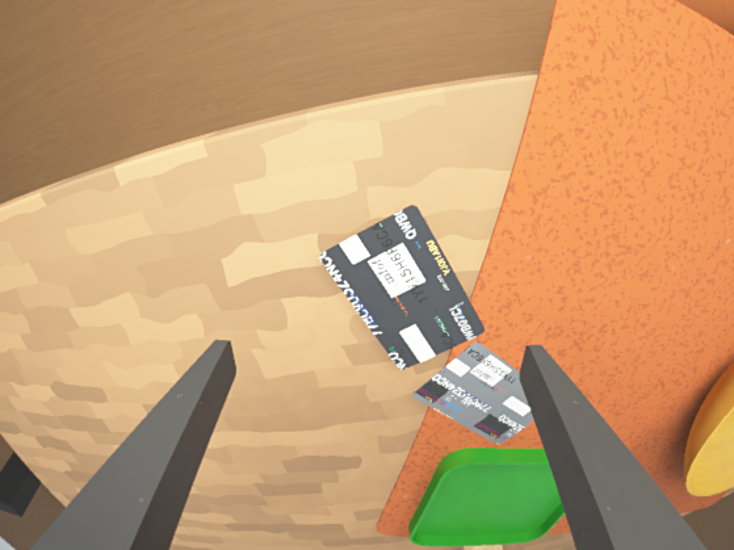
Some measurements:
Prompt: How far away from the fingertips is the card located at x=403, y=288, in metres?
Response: 0.092 m.

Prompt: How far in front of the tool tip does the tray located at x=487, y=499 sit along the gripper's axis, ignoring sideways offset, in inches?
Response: 3.6 in.

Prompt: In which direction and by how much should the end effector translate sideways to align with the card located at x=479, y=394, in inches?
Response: Right 2.5 in.

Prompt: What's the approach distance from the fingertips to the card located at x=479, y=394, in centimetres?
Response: 9.1 cm.

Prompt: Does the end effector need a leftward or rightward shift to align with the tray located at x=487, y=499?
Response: Right.

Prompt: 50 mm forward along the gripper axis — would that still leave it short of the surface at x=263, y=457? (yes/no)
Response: Yes.

